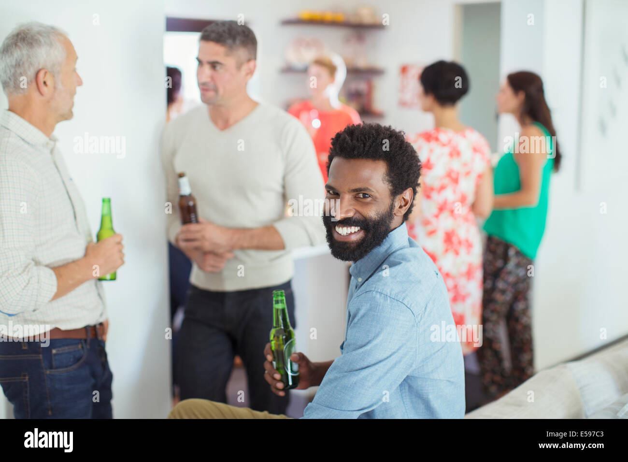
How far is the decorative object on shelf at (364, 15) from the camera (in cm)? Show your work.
Opposite edges: (352, 15), (377, 15)
Real size ≈ 19.8 cm
Apparent size = 377 − 352 = 25 px
Focal length ≈ 600 px
Distance = focal length × real size / apparent size = 600 × 19.8 / 25 = 475.2 cm
